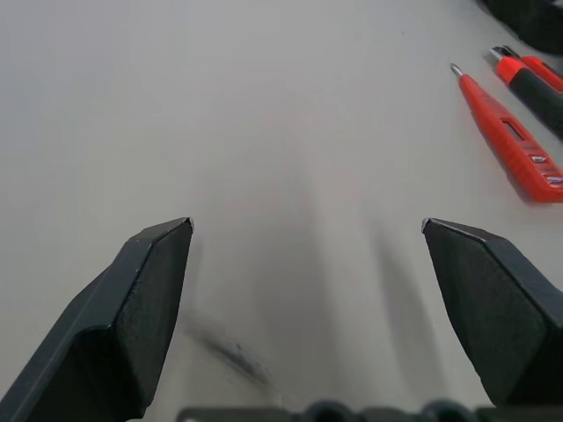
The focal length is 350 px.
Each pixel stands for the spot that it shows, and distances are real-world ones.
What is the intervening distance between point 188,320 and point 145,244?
4.3 centimetres

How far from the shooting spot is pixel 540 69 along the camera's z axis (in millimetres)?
215

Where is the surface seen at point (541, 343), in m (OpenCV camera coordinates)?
(0.044, 0.022, 0.059)

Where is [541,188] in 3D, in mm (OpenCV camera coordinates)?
(115, -11, 152)

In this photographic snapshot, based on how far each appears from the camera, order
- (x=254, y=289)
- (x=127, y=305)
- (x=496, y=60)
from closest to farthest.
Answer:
1. (x=127, y=305)
2. (x=254, y=289)
3. (x=496, y=60)

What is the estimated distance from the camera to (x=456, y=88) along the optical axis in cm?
20.0

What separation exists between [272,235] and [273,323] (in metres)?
0.033

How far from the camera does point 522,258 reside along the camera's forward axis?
0.070 m

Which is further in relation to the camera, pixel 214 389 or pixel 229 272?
pixel 229 272

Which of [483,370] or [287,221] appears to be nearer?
[483,370]

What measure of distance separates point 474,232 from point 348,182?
0.072m

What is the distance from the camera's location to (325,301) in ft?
0.384

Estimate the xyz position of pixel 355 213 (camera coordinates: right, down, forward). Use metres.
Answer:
(0.030, 0.000, 0.140)

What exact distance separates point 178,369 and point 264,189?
0.073 metres

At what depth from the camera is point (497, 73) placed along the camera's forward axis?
21.6 centimetres

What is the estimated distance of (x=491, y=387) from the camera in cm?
7.1

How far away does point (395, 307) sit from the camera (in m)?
0.119

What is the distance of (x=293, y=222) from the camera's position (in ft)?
0.439

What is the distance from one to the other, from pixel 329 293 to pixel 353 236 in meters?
0.026

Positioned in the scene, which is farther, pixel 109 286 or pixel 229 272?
pixel 229 272

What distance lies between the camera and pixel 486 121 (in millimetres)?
181

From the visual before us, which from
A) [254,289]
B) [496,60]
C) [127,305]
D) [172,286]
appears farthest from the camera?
[496,60]
